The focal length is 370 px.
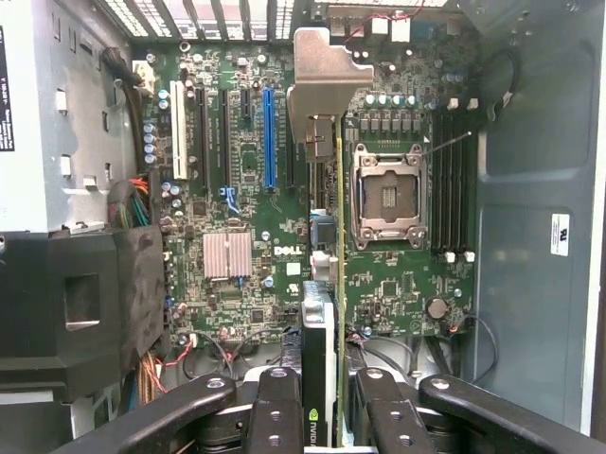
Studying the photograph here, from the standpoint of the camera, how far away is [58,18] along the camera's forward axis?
220 mm

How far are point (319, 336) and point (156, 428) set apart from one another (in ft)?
0.18

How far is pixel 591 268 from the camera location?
0.23m

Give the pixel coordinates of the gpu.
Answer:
(338, 285)

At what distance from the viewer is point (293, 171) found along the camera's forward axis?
35.3cm

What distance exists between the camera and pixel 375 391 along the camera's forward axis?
3.84 inches

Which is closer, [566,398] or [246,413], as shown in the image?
[246,413]

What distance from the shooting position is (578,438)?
7.6 centimetres

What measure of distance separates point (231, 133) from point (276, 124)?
4.3 centimetres

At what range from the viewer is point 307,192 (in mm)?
358

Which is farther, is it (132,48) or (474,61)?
(474,61)

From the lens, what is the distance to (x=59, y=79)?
8.63 inches

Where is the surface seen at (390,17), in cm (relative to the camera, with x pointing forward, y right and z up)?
(32.3, 7.7, 18.7)

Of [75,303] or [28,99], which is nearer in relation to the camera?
[28,99]

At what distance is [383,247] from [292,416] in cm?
30.0

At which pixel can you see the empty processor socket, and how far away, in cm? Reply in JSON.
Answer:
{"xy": [388, 194], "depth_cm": 36.4}

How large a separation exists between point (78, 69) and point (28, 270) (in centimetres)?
13.5

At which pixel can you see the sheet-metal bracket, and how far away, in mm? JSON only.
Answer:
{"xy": [327, 77], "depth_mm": 120}

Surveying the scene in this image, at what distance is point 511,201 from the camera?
324mm

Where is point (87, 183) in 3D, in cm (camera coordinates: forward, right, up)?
(25.1, -14.6, 3.3)
